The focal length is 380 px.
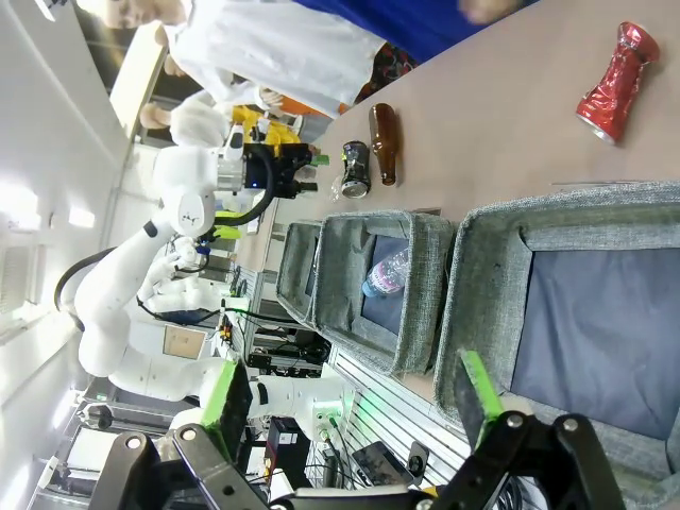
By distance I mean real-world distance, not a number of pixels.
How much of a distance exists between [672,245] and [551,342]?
16.0 cm

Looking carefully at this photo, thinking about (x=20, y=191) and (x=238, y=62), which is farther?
(x=20, y=191)

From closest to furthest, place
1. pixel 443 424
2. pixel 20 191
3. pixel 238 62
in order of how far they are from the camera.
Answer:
pixel 443 424, pixel 238 62, pixel 20 191

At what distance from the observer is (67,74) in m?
2.45

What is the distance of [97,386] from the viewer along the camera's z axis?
453.7 cm

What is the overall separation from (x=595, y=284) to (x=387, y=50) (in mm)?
1127

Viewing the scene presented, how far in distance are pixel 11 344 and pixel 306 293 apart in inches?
110.83

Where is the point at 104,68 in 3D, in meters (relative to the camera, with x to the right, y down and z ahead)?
(-2.749, -2.269, 3.487)

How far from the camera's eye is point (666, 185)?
7.66 inches

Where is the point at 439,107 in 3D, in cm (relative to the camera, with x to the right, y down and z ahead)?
(17.4, -27.3, 62.6)

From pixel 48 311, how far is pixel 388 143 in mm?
3812

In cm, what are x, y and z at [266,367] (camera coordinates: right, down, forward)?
(-47.6, 66.6, 237.7)

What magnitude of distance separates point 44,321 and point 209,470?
4007 mm

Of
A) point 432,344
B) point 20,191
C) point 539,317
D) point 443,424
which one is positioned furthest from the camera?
point 20,191

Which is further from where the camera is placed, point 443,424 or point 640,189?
point 443,424

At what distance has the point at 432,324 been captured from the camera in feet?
1.61

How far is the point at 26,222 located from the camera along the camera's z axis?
7.666 ft

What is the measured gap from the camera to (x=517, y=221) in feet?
1.26

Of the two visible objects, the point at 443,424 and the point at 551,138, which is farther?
the point at 443,424

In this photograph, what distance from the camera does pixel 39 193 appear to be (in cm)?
253.1

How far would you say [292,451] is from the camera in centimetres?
204.2

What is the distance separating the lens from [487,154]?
50.1 cm

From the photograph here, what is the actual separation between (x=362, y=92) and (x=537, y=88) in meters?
0.90
